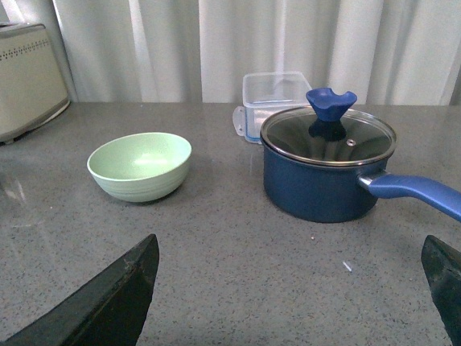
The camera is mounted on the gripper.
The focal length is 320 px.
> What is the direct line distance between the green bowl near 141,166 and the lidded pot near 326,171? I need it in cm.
28.7 cm
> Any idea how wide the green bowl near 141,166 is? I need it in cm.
11.9 cm
